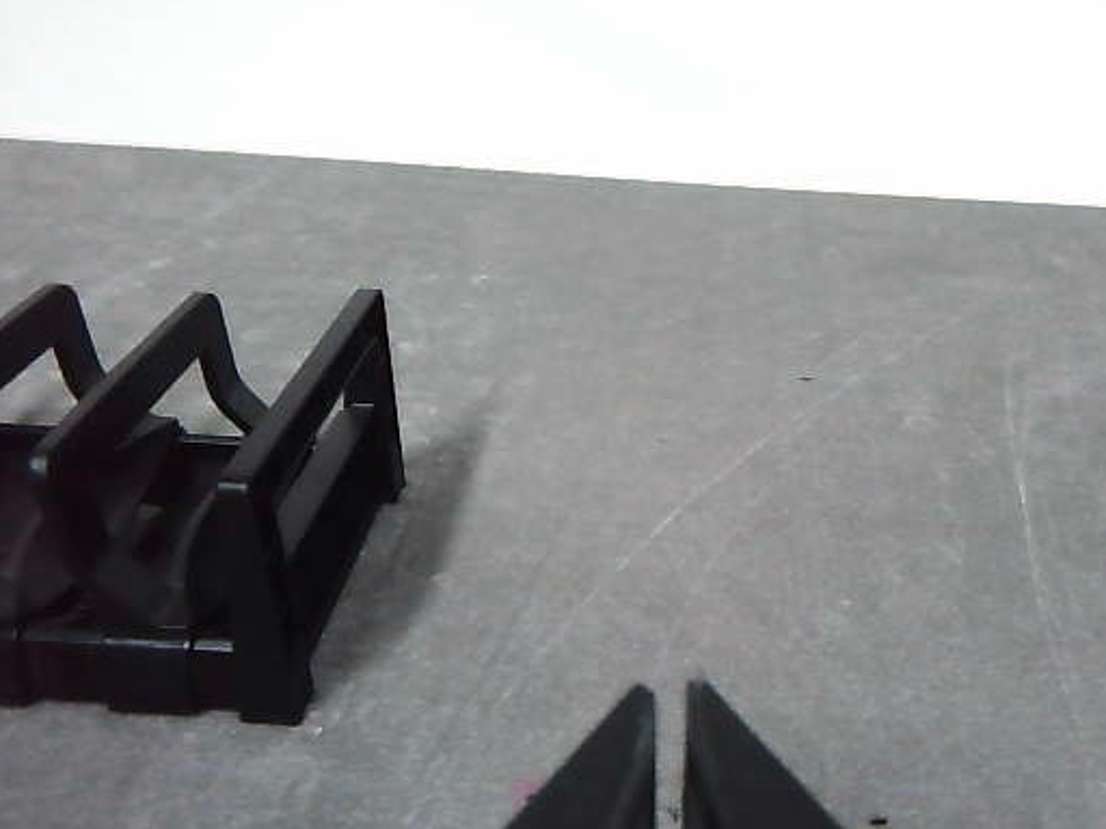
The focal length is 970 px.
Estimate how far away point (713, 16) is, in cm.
64.7
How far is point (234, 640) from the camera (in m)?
0.253
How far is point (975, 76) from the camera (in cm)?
66.2
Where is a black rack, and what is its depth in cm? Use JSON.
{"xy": [158, 566], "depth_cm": 29.1}
